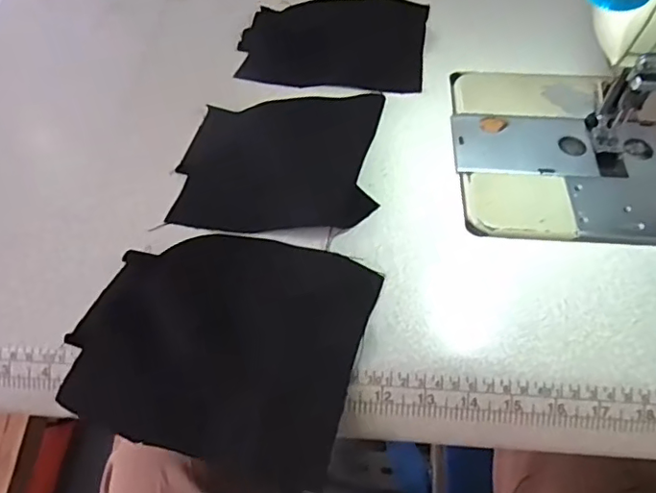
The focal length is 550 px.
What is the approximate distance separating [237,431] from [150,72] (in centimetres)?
31.2

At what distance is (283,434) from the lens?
349 mm

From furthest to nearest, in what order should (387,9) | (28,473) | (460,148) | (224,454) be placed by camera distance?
(28,473) → (387,9) → (460,148) → (224,454)

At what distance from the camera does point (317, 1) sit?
54.7 cm

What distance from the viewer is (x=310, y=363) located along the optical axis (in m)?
0.371

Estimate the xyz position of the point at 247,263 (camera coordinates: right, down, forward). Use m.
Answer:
(-0.055, 0.011, 0.374)

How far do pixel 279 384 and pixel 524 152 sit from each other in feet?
0.831

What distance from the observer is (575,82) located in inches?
18.06

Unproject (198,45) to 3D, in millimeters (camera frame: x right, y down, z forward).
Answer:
(-118, -183, 496)

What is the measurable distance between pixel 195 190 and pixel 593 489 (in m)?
0.385

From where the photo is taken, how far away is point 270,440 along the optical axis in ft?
1.124

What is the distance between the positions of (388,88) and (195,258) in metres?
0.225

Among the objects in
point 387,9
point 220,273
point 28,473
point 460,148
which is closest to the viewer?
point 220,273

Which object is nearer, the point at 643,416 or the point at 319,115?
the point at 643,416

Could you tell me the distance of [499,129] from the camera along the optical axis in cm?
43.8

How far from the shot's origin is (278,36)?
0.510 meters

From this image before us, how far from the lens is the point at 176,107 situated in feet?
1.482

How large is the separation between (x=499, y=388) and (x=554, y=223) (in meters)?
0.128

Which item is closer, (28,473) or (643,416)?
(643,416)

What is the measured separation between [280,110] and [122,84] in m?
0.139

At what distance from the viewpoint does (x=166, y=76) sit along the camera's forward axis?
0.470 m

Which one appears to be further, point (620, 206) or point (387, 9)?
point (387, 9)

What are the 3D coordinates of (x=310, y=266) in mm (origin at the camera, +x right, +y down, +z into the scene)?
(-12, 14, 382)
